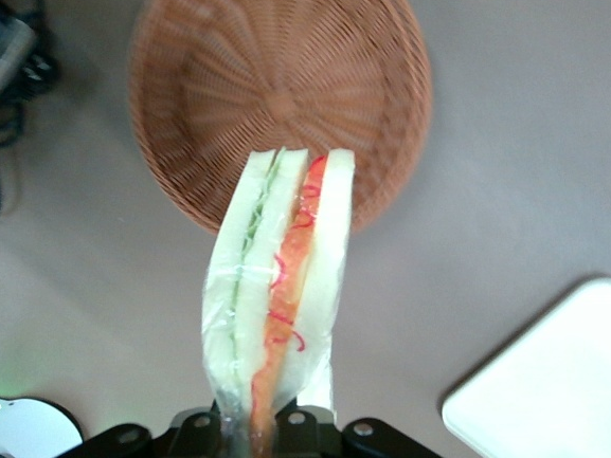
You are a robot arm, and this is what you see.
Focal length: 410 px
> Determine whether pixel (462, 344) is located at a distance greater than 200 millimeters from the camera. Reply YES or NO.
YES
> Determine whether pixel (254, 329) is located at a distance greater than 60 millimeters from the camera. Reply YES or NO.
YES
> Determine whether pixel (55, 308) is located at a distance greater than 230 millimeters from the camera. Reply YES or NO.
YES
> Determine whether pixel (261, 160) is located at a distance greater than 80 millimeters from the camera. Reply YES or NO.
YES
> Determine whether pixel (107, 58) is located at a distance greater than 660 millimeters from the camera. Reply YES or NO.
NO
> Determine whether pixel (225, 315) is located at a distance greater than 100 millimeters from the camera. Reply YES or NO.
YES
